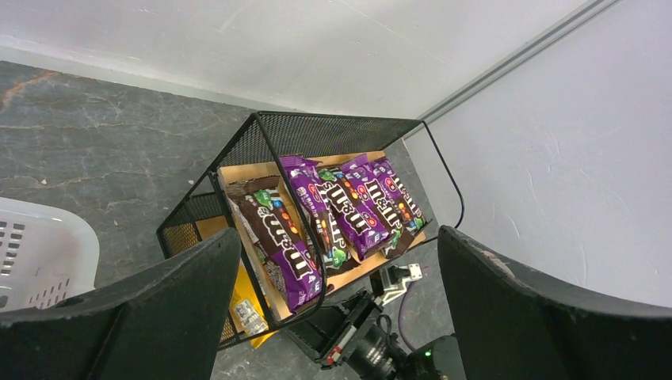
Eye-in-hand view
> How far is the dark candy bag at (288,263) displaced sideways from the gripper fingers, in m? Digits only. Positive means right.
-0.042
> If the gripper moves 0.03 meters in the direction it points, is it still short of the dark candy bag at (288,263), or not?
yep
